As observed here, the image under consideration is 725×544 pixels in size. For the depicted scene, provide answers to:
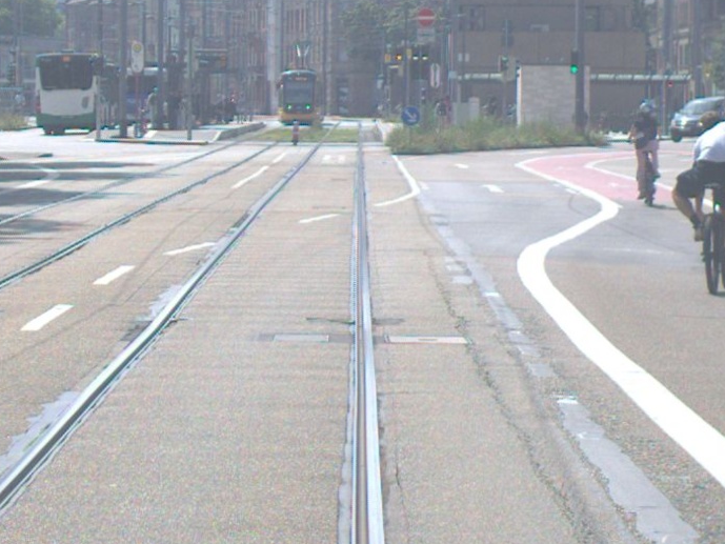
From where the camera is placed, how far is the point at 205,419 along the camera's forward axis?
17.6 metres

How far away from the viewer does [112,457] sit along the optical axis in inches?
622

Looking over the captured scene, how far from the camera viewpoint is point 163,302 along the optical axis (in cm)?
2728

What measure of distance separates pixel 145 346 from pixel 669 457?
23.7 ft

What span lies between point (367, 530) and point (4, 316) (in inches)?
499

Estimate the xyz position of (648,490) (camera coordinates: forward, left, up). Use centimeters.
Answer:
(1424, -112, -85)

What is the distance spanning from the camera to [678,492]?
14.3m

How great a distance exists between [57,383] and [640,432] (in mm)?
3748

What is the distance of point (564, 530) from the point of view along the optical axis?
13179 mm

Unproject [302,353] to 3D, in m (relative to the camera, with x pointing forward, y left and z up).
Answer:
(22.07, 0.37, -0.49)

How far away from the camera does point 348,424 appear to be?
17310 millimetres

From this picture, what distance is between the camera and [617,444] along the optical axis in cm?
1643

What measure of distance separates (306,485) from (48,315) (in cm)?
1128

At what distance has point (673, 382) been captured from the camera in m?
20.3

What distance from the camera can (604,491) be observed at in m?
14.4

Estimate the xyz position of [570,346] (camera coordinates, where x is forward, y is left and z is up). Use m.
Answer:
(22.90, -1.32, -0.47)
